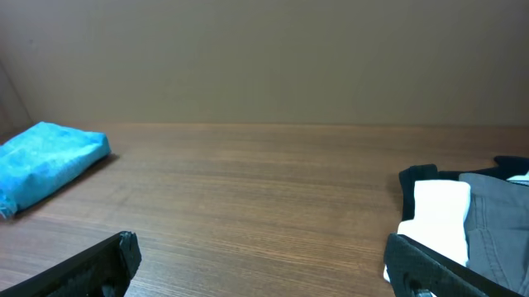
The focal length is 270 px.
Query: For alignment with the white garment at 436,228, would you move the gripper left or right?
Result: Right.
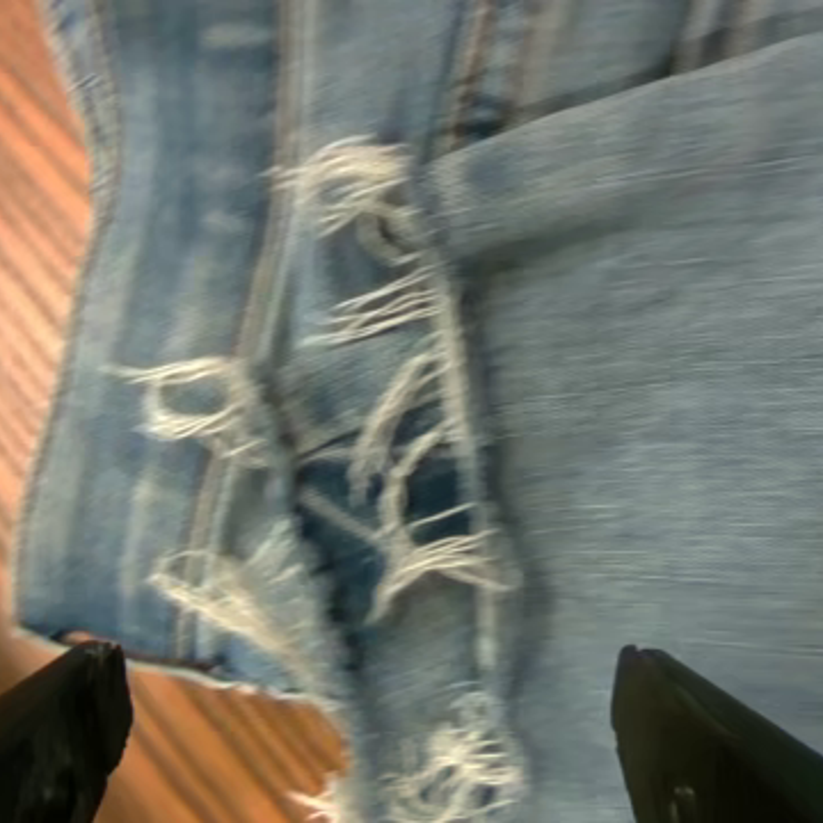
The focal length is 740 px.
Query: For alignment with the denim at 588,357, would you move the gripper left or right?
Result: Right.
